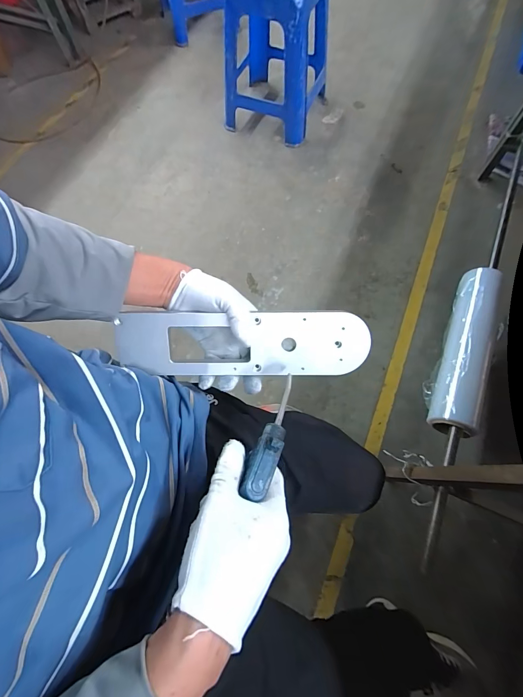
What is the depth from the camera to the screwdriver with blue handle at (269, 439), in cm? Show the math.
Opposite edges: (291, 375), (246, 499)
Real size across the view ~ 12.0 cm
Size in the image = sqrt((291 - 246)**2 + (499 - 375)**2) = 132 px
Focal length ~ 320 px
Depth = focal length * real size / size in the image = 320 * 12.0 / 132 = 29.1 cm
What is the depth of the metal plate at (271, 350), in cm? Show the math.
Opposite edges: (115, 343), (371, 343)
Real size across the view ~ 31.4 cm
Size in the image = 371 - 115 = 256 px
Depth = focal length * real size / size in the image = 320 * 31.4 / 256 = 39.2 cm
